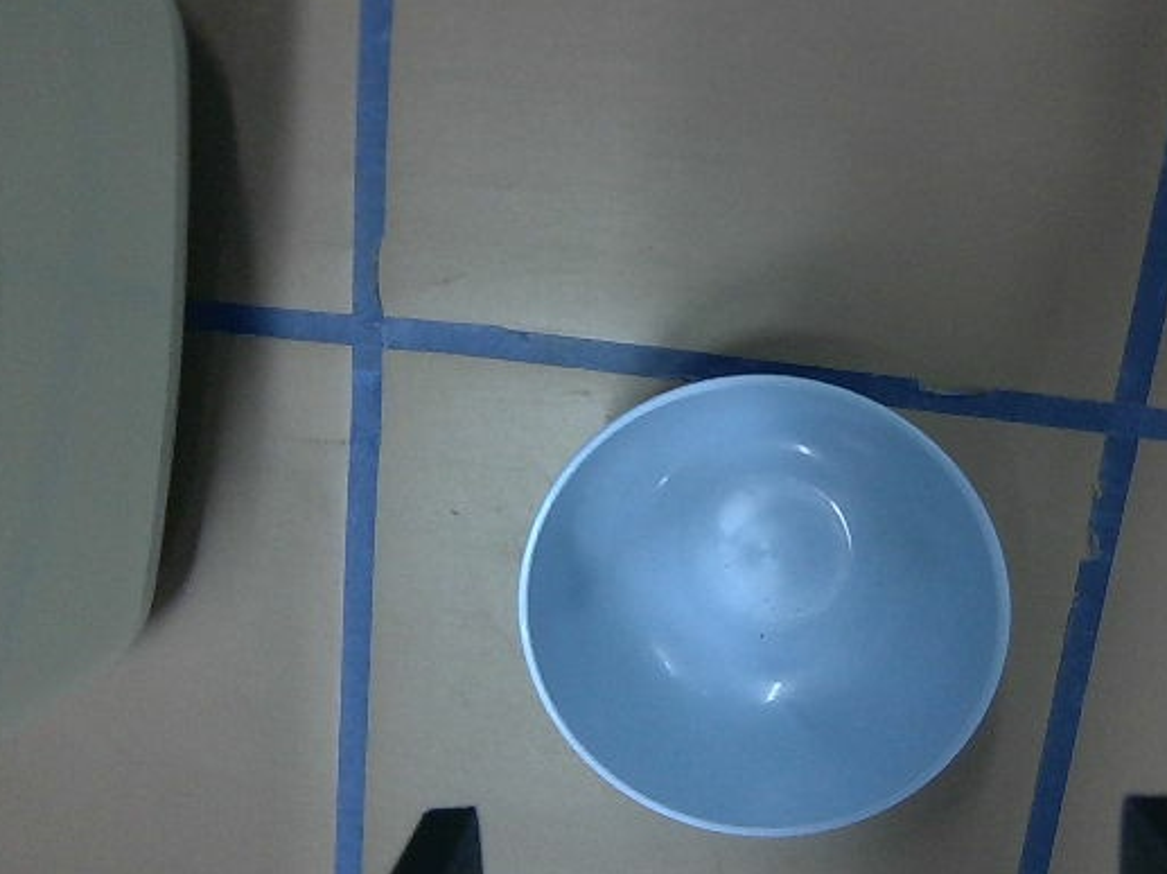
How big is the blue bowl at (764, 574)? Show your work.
Actual span ≈ 13.4 cm
Edges: (520, 605), (1007, 605)
Apparent span = 1007 - 520 = 487 px
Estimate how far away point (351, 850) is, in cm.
38.1
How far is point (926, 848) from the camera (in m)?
0.363
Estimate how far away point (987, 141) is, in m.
0.309
